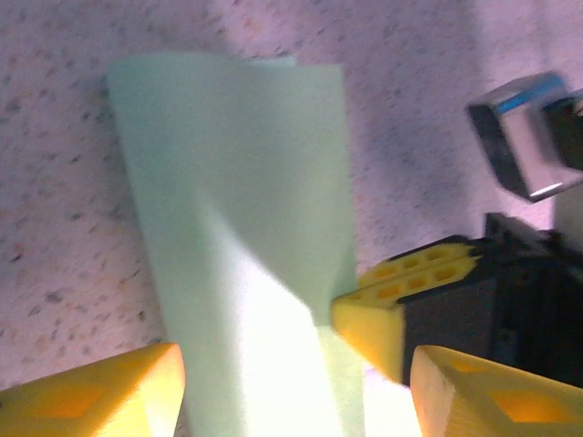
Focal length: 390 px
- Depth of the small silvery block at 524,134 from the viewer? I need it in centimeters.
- Roughly 13.3 cm from the viewpoint.
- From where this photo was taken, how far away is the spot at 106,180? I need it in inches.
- 5.0 in from the camera.
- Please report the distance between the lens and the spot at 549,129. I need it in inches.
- Its depth is about 5.1 in.
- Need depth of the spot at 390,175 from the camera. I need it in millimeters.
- About 219 mm from the camera.
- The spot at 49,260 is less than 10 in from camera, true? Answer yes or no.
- yes
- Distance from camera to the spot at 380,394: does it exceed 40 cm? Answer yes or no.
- no
